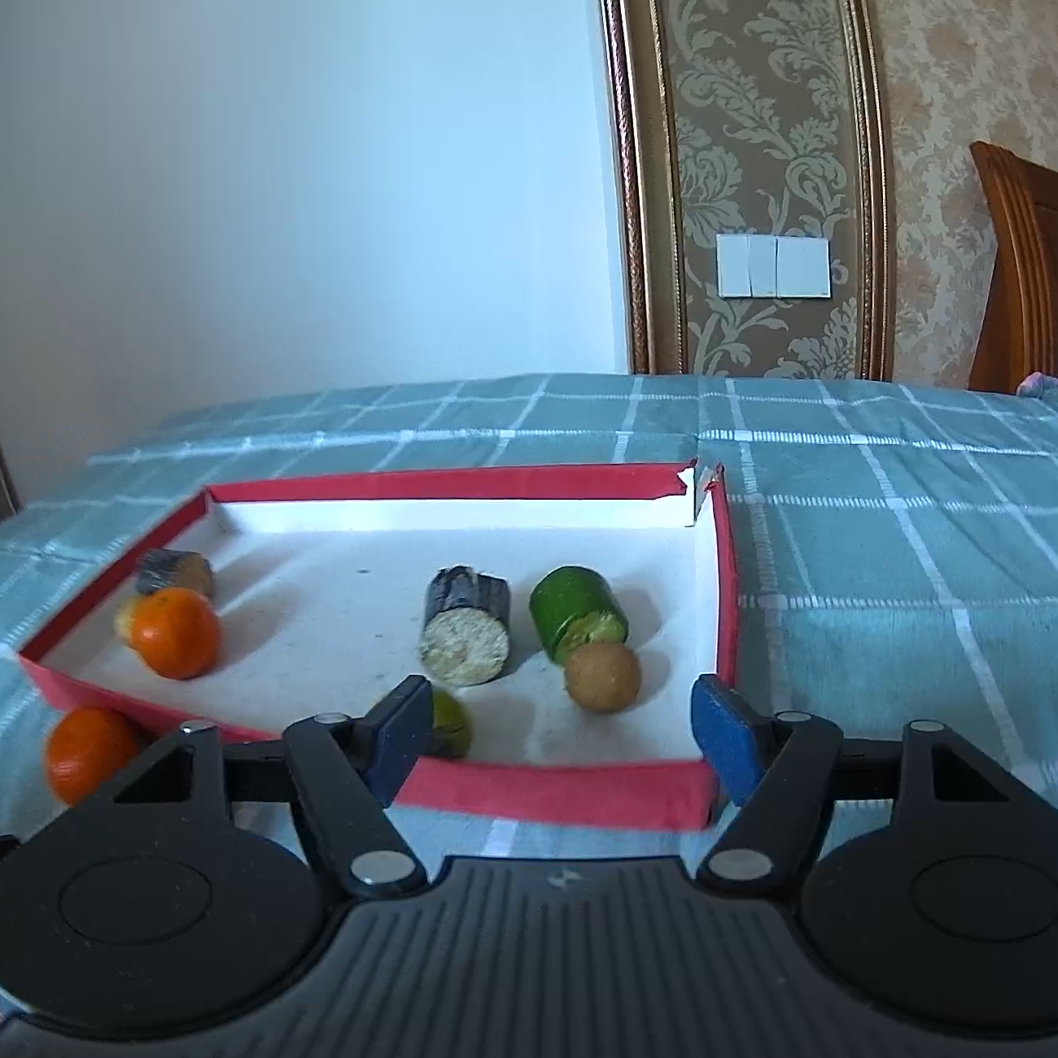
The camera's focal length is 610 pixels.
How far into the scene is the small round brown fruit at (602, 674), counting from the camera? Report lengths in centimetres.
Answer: Its depth is about 19.9 cm.
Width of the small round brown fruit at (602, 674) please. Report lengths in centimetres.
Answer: Probably around 2.6 cm.
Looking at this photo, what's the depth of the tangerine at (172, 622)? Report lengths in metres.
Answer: About 0.221 m.
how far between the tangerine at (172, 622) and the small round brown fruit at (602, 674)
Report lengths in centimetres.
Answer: That's roughly 18.2 cm.
